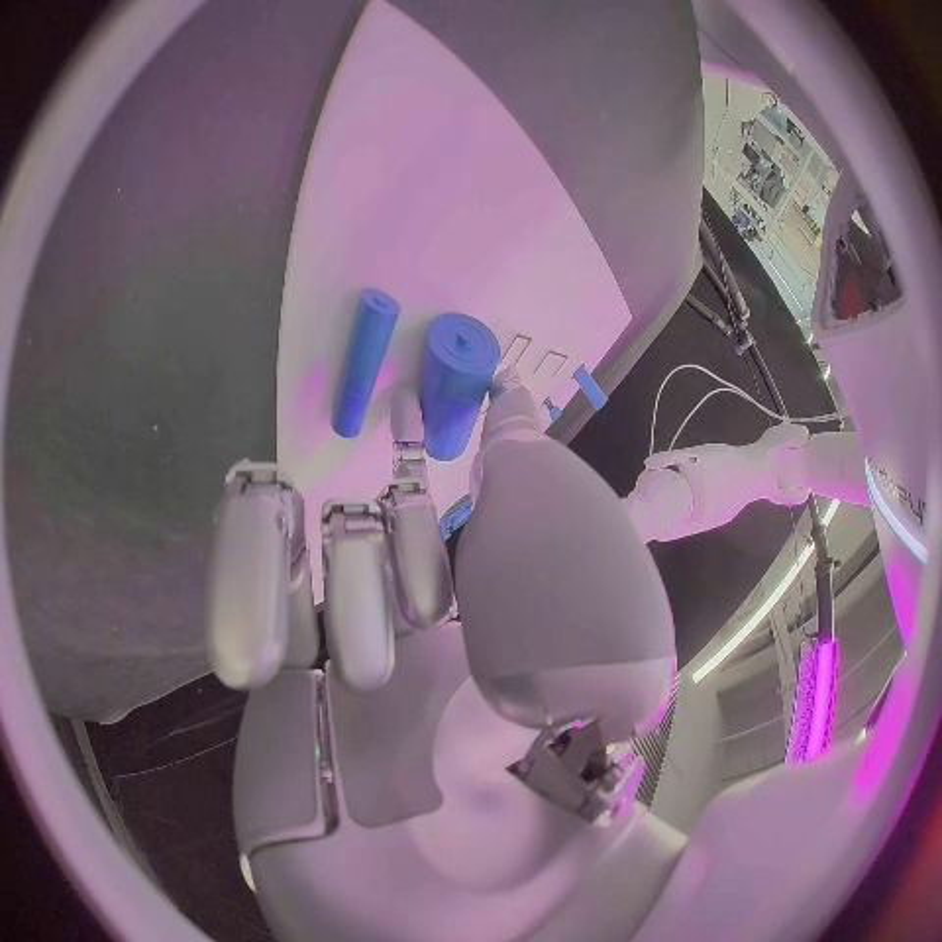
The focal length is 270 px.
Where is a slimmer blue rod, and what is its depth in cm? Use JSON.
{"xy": [362, 358], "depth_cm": 8.5}
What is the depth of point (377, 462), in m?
0.164
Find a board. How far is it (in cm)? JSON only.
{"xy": [491, 177], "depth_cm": 7.4}
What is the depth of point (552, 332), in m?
0.187
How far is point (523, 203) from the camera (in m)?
0.089
